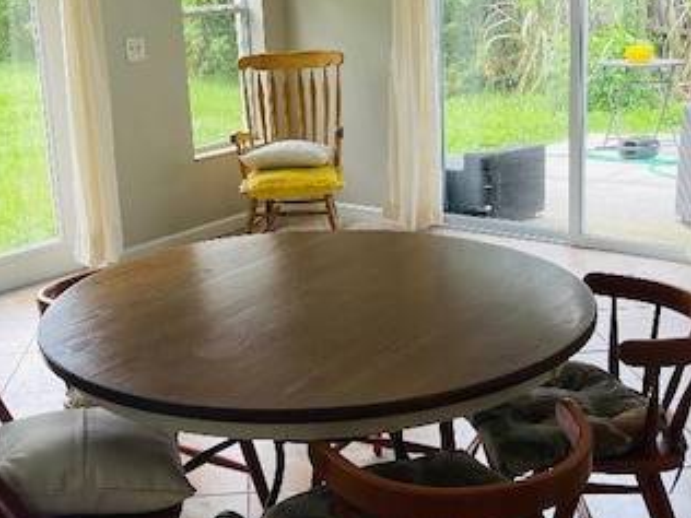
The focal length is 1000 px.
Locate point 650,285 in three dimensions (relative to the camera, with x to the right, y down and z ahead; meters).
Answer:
(0.72, 0.06, 2.42)

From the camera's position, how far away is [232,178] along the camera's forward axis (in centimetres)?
584

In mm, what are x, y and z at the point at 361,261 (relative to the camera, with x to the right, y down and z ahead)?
(41, 4, 2599)

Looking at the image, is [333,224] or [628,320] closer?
[628,320]

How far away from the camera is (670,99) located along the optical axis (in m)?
4.89

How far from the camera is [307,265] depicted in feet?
8.45

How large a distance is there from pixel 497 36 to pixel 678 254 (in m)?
1.44

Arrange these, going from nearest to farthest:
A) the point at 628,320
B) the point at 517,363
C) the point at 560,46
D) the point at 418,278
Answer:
the point at 517,363 → the point at 418,278 → the point at 628,320 → the point at 560,46

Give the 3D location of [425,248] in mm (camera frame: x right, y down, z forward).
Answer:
(212, -31, 2699)

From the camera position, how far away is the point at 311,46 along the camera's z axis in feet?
19.2

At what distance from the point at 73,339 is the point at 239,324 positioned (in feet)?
1.16

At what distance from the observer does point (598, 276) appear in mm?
2536

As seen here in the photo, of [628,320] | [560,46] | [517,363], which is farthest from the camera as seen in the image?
[560,46]

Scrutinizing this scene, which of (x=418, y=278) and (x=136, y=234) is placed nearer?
(x=418, y=278)

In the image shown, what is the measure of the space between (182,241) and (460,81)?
1.78m

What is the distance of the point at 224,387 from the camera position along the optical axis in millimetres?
1826

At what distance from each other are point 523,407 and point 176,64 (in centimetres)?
360

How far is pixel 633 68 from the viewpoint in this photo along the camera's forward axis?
16.2 feet

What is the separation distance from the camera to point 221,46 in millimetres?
5676

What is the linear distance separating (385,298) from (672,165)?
3.20 m

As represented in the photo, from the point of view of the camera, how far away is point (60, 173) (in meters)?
4.96

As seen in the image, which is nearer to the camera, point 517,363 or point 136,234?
point 517,363

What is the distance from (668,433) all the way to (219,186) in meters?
3.89
